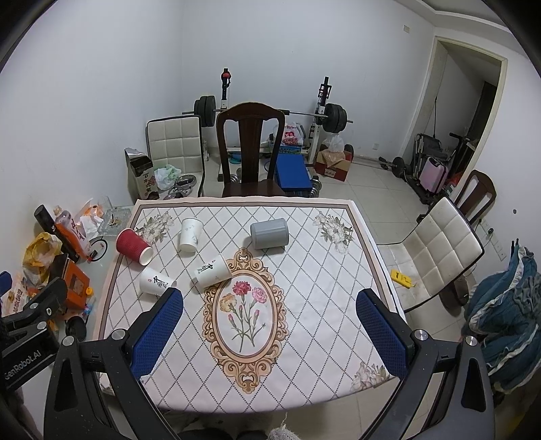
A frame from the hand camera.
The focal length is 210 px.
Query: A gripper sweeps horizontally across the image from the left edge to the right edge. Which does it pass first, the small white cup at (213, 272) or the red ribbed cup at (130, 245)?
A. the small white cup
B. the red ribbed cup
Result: B.
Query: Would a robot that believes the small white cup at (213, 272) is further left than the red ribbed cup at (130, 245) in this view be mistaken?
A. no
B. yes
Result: B.
